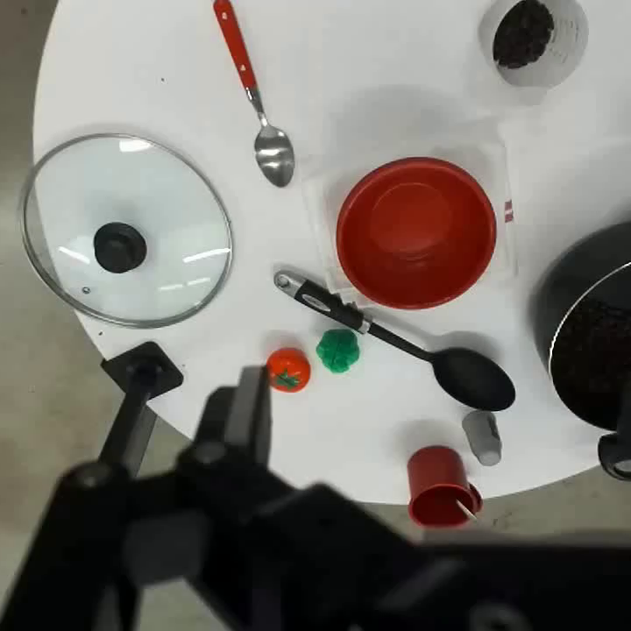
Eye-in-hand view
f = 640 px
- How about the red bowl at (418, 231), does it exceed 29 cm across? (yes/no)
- No.
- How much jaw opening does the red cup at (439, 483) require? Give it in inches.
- roughly 3.3 in
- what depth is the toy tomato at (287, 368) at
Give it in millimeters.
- Roughly 801 mm.
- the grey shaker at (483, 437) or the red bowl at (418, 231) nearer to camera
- The red bowl, I think.
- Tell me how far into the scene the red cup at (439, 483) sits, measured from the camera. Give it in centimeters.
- I'd estimate 83.6 cm.
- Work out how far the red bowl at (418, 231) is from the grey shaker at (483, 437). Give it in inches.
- About 11.9 in.
